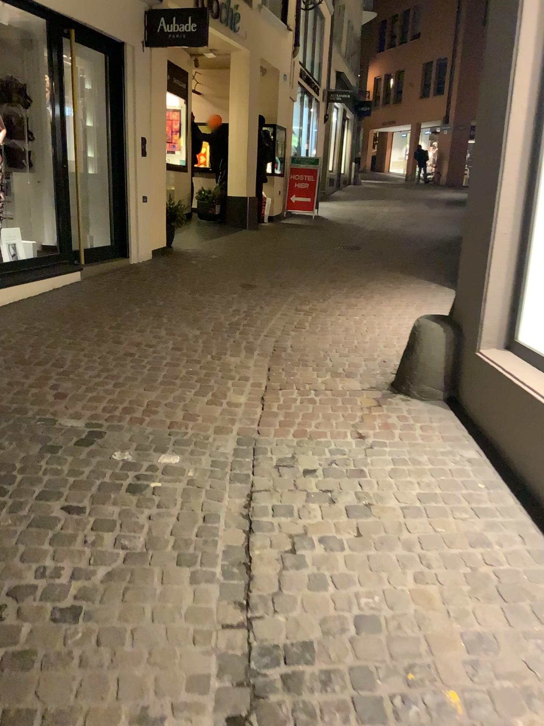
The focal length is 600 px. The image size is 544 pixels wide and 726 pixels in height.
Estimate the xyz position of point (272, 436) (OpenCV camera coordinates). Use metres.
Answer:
(0.01, 0.42, 3.06)

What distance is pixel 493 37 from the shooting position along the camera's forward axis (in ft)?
10.2

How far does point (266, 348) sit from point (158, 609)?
264cm

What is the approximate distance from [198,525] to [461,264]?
212 centimetres

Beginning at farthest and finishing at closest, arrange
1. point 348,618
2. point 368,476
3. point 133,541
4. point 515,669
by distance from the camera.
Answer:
point 368,476, point 133,541, point 348,618, point 515,669

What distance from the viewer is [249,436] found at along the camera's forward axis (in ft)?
10.0

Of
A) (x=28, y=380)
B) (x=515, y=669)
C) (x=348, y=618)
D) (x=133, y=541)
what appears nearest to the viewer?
(x=515, y=669)

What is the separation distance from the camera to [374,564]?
6.96ft

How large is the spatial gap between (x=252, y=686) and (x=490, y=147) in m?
2.73

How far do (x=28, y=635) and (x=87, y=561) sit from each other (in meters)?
0.34

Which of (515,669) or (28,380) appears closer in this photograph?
(515,669)

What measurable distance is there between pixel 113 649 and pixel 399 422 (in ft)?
6.42

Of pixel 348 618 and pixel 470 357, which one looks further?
pixel 470 357

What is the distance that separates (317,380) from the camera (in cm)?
380

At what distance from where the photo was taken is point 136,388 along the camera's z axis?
11.6 ft

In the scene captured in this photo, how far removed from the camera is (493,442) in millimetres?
2938

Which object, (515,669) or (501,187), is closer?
(515,669)

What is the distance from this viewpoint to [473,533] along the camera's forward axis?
2.30m

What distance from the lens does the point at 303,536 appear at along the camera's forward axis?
89.6 inches

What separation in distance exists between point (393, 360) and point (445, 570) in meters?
2.25

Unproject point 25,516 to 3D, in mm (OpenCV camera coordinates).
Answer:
(-920, 604, 2254)

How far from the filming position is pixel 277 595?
1.97 m

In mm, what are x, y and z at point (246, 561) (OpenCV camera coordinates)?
(-86, 730, 2127)
